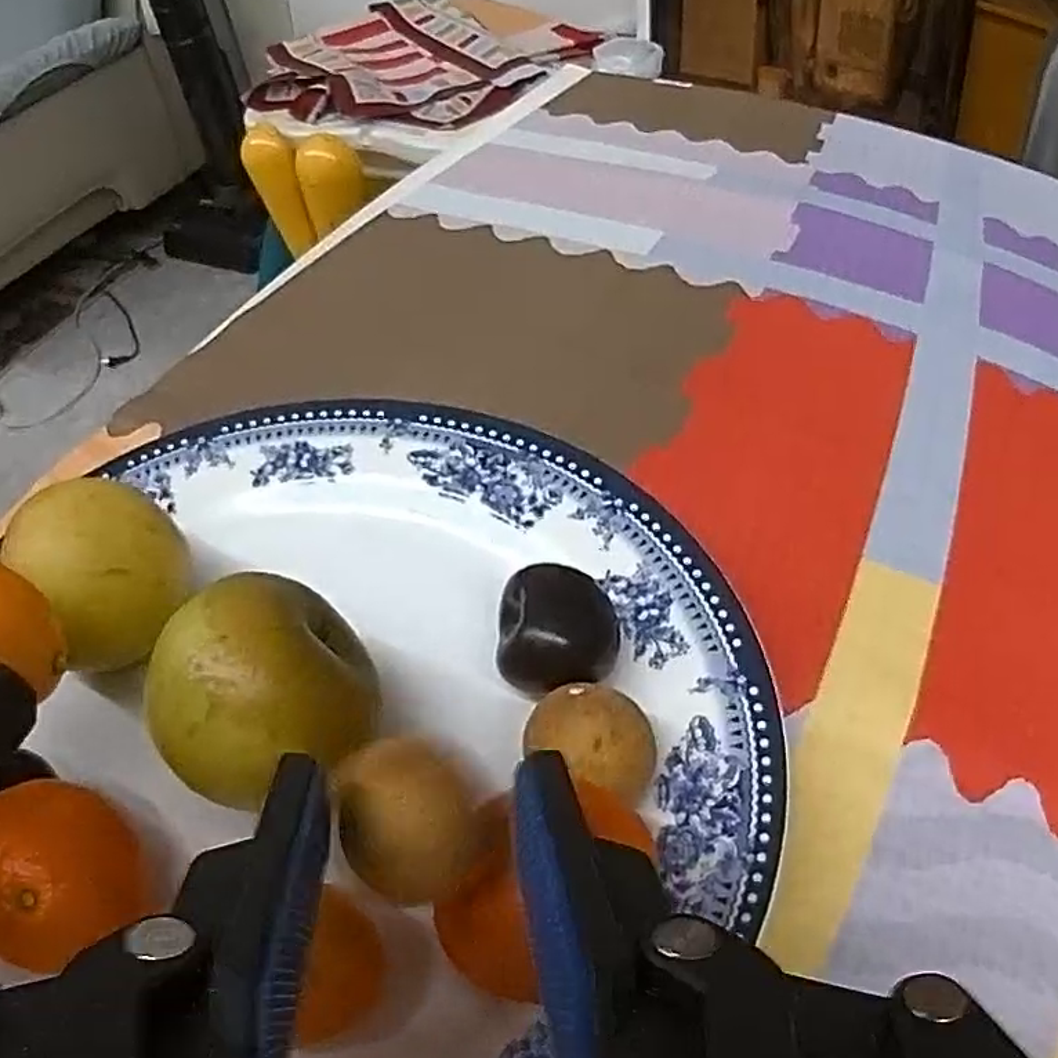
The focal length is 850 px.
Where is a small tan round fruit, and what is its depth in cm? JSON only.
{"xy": [609, 747], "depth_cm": 15.7}
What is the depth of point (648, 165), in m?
0.387
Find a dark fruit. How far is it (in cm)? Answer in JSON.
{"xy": [555, 618], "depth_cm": 18.1}
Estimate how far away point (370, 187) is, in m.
1.122
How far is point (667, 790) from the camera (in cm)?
16.6
